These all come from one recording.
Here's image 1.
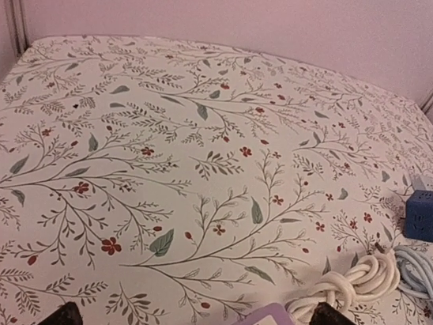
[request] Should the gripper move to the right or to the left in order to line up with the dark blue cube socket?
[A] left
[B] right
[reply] [B] right
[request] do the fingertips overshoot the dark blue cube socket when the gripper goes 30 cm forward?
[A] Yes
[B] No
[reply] [A] Yes
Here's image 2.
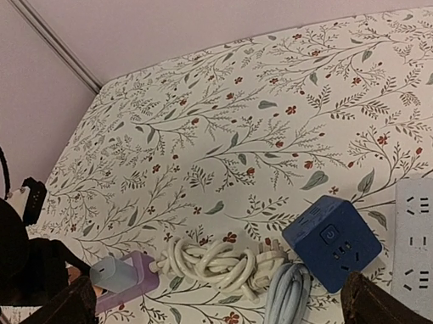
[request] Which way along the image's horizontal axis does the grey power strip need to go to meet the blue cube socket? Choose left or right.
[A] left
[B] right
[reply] [A] left
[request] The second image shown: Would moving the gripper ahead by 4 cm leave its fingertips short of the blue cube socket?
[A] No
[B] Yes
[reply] [B] Yes
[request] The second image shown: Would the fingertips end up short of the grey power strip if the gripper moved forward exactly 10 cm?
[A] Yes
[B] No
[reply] [B] No
